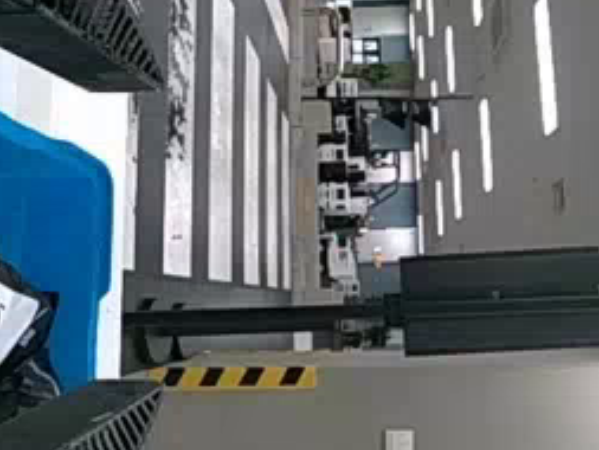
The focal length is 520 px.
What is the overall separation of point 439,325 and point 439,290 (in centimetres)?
12.0

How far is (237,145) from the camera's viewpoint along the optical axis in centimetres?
422.5

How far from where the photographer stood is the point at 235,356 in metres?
2.73

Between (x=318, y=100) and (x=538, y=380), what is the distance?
5.72m

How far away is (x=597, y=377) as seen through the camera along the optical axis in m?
2.18

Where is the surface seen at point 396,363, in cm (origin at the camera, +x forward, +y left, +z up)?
(251.0, -48.5, -68.9)

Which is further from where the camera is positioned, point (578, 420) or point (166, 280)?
point (166, 280)

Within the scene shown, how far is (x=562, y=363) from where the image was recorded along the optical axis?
228.0cm

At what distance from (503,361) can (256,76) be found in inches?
143.90

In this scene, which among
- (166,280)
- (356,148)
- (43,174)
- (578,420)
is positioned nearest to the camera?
(43,174)

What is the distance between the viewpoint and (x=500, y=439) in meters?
2.21

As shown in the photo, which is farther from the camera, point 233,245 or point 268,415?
point 233,245

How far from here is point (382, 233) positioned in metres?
9.90

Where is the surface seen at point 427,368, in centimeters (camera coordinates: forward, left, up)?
(232.5, -59.4, -66.4)

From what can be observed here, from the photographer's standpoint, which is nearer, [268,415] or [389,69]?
[268,415]

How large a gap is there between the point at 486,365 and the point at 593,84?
2458 mm

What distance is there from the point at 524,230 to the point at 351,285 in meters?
5.16

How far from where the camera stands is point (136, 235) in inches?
95.93

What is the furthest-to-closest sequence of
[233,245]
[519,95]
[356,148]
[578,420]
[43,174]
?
[356,148], [519,95], [233,245], [578,420], [43,174]

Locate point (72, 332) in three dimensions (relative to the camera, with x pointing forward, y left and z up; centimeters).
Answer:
(47.2, 19.8, -9.5)

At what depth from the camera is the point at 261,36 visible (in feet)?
17.32

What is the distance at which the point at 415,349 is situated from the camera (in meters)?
1.74

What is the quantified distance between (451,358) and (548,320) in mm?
908
